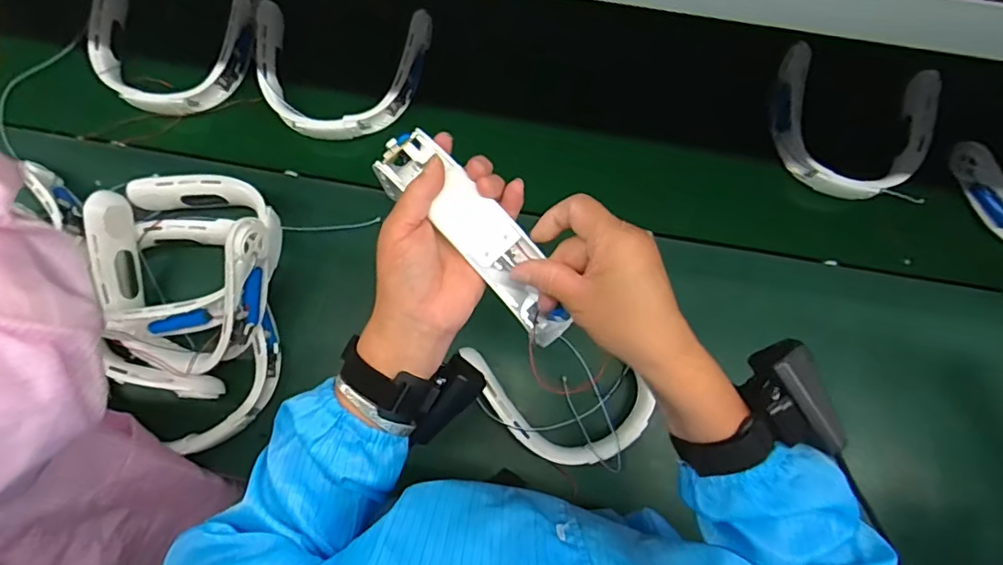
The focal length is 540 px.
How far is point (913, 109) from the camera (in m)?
0.756
